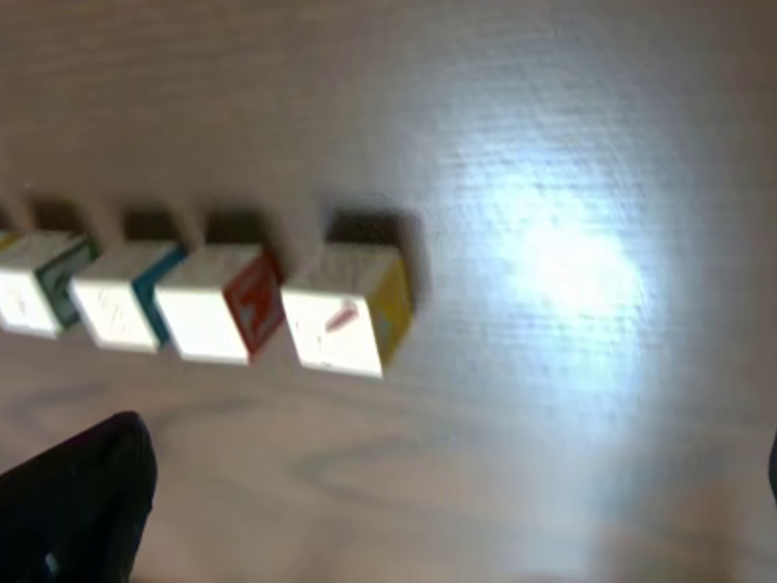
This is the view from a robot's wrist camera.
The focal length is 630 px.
Q: Suppose this photo were printed on window glass so it reads correctly from indoors. Seen from indoors, is the small whitish printed cube at x=347, y=297 to the left or right of the whitish block at x=25, y=274?
[1] right [2] left
A: 1
Q: If the small whitish printed cube at x=347, y=297 slid into the whitish block at x=25, y=274, which way would the whitish block at x=25, y=274 get knocked from the camera's view, right or left?
[1] left [2] right
A: 1
